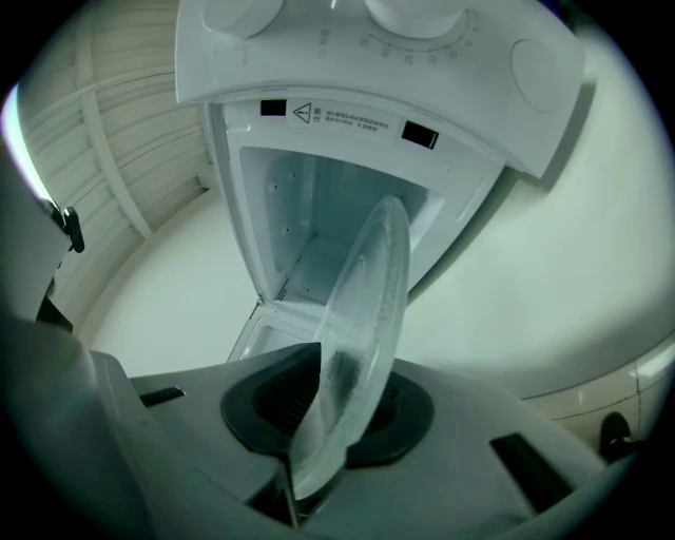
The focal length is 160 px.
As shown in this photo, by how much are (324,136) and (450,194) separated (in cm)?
10.0

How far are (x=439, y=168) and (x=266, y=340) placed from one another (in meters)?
0.357

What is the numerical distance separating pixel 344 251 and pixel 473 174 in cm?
37.8

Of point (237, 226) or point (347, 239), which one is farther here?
point (347, 239)

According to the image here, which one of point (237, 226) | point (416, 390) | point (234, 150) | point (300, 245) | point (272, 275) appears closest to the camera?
point (416, 390)

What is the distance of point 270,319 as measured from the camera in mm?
306

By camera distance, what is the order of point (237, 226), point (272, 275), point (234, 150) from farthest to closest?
point (272, 275) > point (237, 226) > point (234, 150)

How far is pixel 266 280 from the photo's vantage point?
9.92 inches

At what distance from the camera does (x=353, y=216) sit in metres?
0.406

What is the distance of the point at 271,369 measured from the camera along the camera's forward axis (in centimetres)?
6.5

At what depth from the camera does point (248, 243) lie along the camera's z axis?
0.640ft

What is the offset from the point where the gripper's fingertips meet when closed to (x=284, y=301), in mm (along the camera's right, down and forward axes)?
(-104, 20, 226)

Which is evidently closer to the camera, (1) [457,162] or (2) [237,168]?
(1) [457,162]

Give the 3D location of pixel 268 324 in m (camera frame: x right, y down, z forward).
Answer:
(-0.136, 0.115, 0.299)

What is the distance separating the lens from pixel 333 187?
355 mm

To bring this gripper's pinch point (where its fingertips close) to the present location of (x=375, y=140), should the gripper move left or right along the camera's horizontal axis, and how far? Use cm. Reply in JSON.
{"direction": "right", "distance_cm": 3.3}

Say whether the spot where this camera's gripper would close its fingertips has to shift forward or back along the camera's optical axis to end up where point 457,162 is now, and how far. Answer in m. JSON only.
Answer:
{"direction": "back", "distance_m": 0.027}

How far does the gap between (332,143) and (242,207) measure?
119 millimetres

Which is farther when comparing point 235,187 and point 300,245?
point 300,245

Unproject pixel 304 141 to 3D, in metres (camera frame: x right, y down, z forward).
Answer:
(-0.023, -0.092, 0.099)

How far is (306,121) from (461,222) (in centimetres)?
14.1

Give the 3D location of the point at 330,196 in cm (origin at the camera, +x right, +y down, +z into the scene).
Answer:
(-1.2, -17.4, 37.5)

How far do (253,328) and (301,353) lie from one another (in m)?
0.261

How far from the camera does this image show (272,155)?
0.514 feet

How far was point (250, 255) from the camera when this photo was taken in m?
0.213

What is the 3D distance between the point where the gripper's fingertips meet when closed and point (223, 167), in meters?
0.183

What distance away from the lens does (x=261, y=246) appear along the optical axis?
0.671 feet
